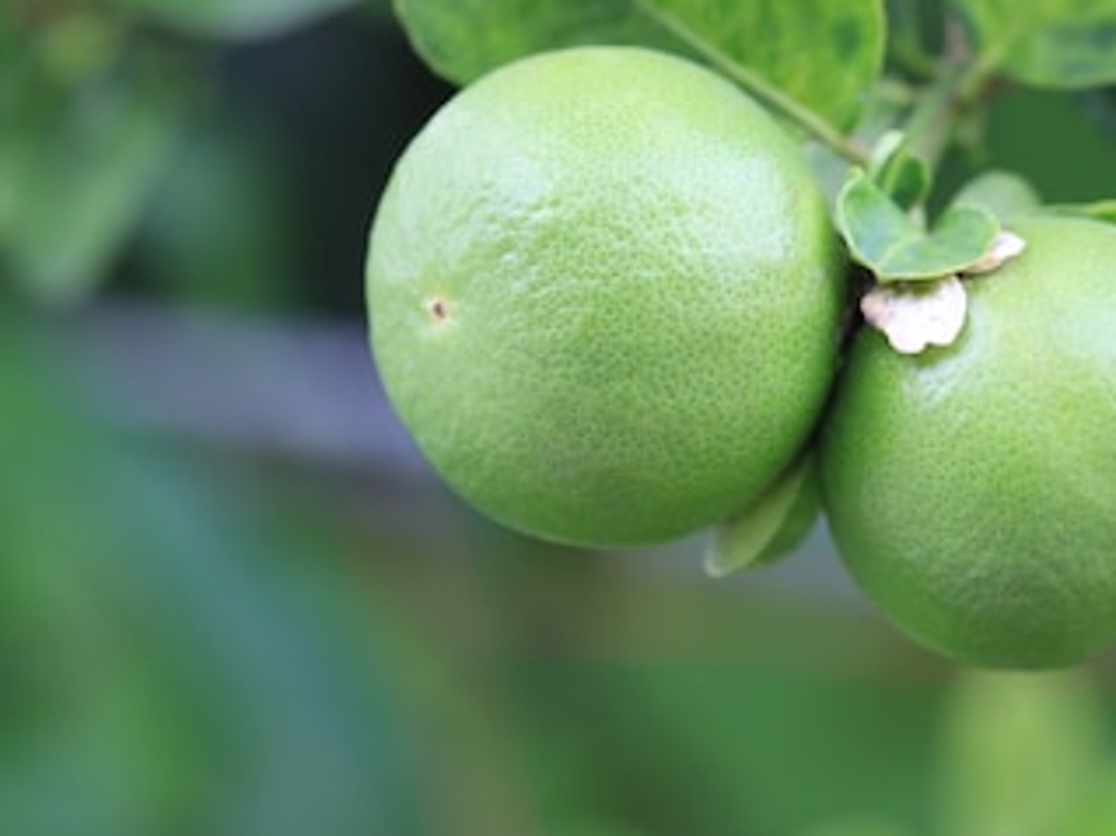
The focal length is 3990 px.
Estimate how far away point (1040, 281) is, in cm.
37.8
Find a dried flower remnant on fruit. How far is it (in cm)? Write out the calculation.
Position in the image: (932, 302)
Endpoints: (879, 334), (1023, 246)
Span in the image = sqrt((1023 - 879)^2 + (334 - 246)^2) = 169 px
True span: about 1.6 cm
Depth = focal length * true span / span in the image = 3990 * 1.6 / 169 = 37.8 cm
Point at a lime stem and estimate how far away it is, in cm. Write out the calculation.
Position in the image: (942, 106)
Endpoints: (914, 159), (977, 57)
Span in the image = sqrt((977 - 914)^2 + (159 - 57)^2) = 120 px
True span: about 1.3 cm
Depth = focal length * true span / span in the image = 3990 * 1.3 / 120 = 43.2 cm
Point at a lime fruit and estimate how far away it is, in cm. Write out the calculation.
Position in the image: (606, 295)
Endpoints: (551, 54), (662, 540)
Span in the image = sqrt((662 - 551)^2 + (540 - 54)^2) = 499 px
True span: about 4.7 cm
Depth = focal length * true span / span in the image = 3990 * 4.7 / 499 = 37.6 cm
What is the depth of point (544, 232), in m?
0.369
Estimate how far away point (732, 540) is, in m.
0.394
